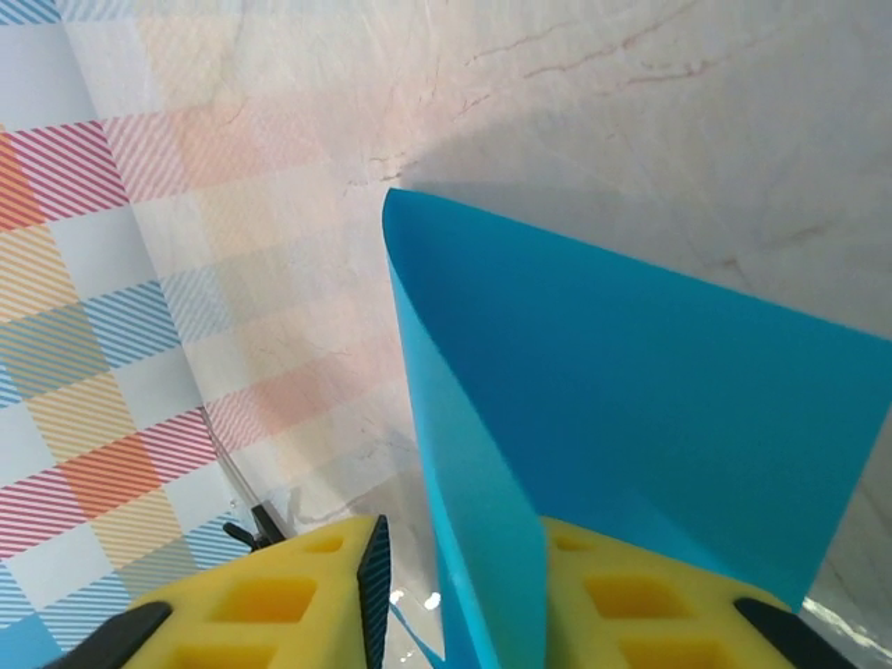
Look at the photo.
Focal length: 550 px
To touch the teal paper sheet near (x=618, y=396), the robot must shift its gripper 0.027 m to the right, 0.025 m up and 0.007 m forward.
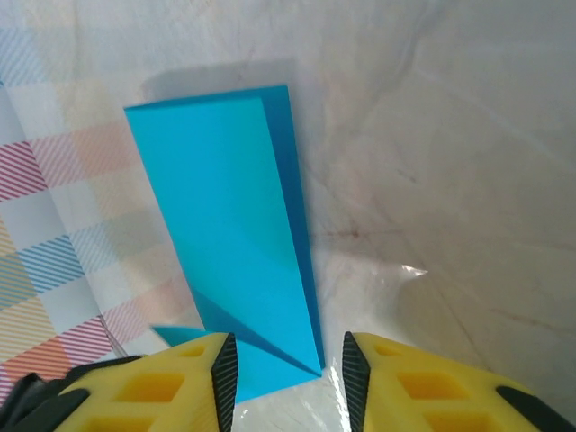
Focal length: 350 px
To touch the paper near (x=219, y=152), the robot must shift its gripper 0.022 m to the left, 0.041 m up and 0.041 m forward.
